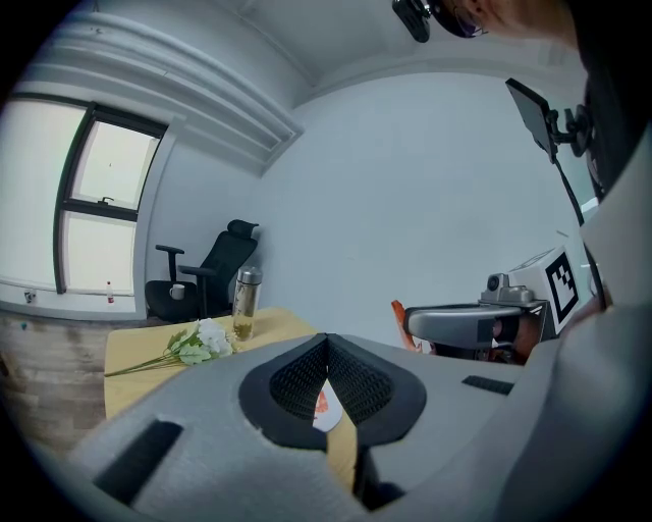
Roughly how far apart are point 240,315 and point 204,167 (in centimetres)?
149.4

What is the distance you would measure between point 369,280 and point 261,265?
1002 mm

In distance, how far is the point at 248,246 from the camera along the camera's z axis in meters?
1.191

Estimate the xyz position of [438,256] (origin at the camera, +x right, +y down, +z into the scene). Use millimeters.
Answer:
(518, -13, 623)

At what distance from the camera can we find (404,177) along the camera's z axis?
2.367ft

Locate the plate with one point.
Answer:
[328,406]

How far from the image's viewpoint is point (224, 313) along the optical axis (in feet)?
3.421

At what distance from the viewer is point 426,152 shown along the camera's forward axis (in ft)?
2.141

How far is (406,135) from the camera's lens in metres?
0.709

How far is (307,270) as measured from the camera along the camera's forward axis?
3.443 ft

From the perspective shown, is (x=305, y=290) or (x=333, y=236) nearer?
(x=333, y=236)

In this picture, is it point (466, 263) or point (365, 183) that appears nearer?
point (466, 263)

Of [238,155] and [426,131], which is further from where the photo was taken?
[238,155]

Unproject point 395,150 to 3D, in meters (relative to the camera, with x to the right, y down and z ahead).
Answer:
(0.405, -0.641, 0.750)

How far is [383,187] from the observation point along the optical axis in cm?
78.9

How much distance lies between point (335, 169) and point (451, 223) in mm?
790

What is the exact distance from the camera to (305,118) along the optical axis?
122.4 centimetres

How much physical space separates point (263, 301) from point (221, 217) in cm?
92.2
